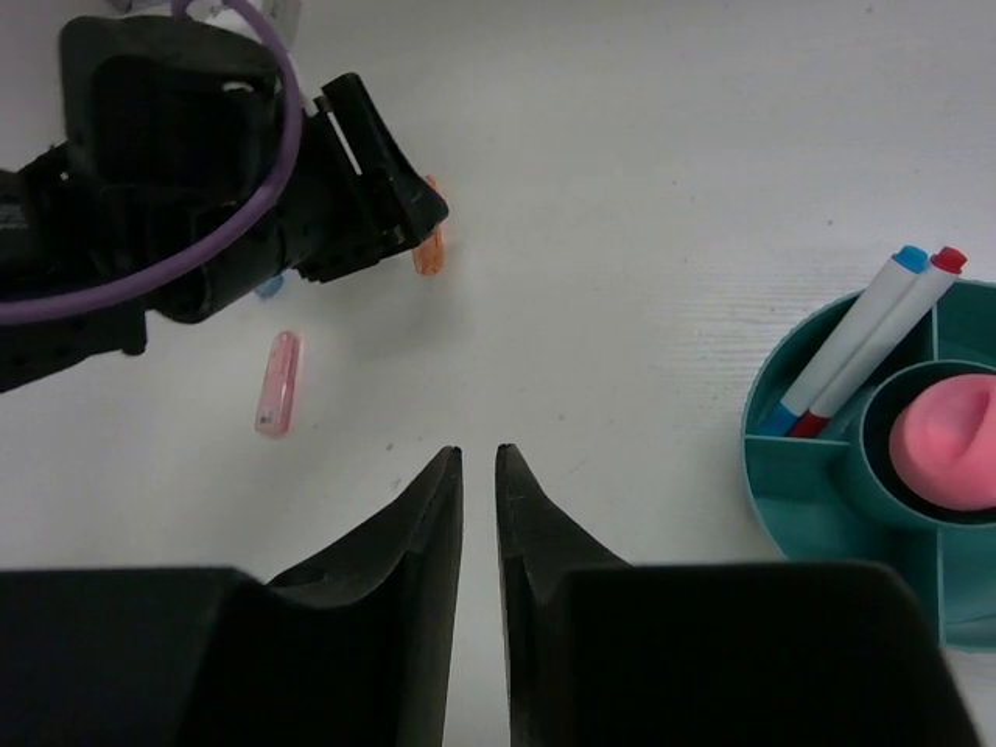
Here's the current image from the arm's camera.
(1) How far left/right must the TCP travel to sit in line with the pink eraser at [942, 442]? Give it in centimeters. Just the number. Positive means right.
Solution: 14.6
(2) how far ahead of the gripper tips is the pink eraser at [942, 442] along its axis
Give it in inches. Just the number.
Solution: 1.1
